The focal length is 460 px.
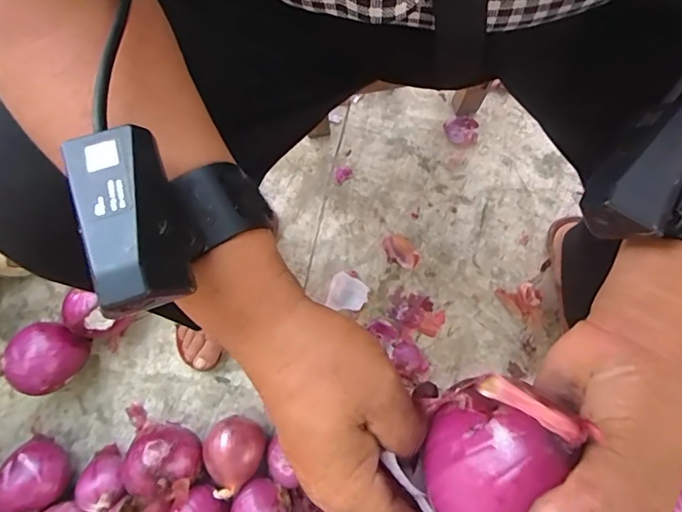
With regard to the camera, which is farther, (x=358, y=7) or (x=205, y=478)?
(x=205, y=478)

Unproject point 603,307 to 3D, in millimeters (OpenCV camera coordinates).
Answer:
(132, 25, 228)

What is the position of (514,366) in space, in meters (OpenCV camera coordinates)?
(0.257, 0.160, 0.681)

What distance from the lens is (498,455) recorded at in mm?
184

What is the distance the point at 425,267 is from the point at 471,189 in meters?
0.150

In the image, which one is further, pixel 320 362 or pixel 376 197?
pixel 376 197

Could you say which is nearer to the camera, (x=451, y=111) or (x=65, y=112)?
(x=65, y=112)

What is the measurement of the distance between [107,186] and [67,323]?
551mm

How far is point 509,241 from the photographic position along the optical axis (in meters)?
0.713

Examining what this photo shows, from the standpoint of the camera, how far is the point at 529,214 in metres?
0.718

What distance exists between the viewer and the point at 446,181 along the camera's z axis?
732mm

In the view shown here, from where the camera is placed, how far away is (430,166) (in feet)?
2.420

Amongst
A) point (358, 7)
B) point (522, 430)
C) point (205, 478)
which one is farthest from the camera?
point (205, 478)

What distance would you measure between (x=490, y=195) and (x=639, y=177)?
54.4cm

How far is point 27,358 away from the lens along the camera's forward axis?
2.010ft

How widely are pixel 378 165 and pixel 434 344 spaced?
295 millimetres

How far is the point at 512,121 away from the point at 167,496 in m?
0.737

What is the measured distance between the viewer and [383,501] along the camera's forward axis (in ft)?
0.652

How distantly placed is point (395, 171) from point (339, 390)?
585 millimetres

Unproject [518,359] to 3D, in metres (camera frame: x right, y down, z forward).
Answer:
(0.264, 0.150, 0.683)

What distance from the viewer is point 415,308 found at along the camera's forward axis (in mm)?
687

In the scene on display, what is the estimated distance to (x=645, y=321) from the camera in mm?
203

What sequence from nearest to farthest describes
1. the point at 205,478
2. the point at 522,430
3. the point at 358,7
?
the point at 522,430
the point at 358,7
the point at 205,478
